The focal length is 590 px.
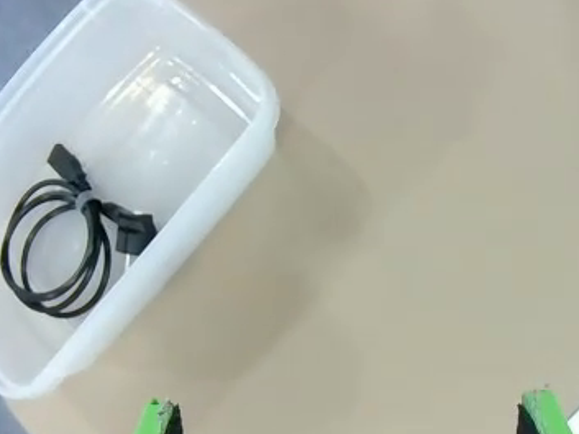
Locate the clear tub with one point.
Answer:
(264, 99)

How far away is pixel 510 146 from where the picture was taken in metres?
0.502

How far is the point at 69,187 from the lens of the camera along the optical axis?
1.757ft

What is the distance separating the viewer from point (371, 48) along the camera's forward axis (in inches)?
21.33

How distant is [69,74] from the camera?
509mm

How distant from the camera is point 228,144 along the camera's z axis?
0.539 m

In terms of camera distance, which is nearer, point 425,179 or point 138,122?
point 425,179

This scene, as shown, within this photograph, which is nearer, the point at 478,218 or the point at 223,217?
the point at 478,218

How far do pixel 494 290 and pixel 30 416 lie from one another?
466 mm

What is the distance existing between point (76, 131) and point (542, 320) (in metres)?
0.469

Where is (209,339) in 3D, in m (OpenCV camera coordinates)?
(-0.073, 0.109, 0.522)

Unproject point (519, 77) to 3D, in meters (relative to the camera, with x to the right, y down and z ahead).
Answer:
(0.209, -0.132, 0.511)

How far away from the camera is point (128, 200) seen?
55.0 centimetres

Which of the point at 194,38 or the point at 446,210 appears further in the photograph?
the point at 446,210

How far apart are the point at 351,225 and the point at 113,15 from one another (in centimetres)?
28.1

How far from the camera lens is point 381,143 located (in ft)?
1.718

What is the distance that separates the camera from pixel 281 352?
508 mm

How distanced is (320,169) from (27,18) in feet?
5.314
